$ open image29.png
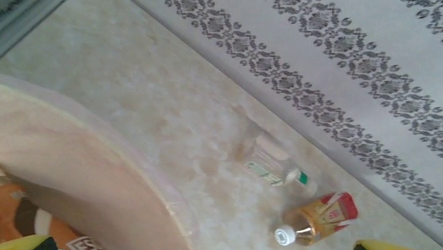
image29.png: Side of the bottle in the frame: right.
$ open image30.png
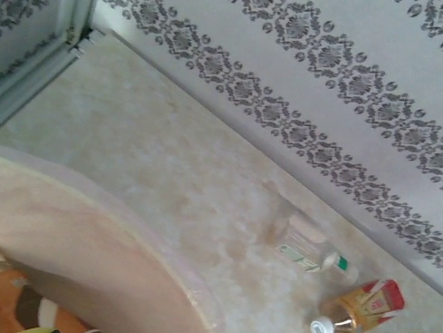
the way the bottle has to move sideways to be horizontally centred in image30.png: left.
